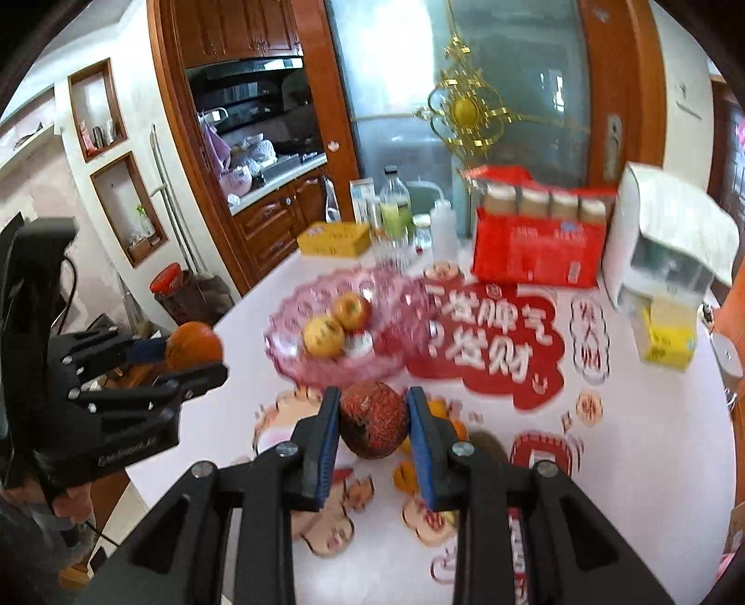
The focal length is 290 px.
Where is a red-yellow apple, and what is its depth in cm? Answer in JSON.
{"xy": [353, 309], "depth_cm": 47.3}
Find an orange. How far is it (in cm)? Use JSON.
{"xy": [192, 345], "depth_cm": 15.6}
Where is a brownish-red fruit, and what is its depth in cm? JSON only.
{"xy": [373, 414], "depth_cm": 9.8}
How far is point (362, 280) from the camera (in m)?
0.532
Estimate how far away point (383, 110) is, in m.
0.577
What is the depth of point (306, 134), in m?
1.876
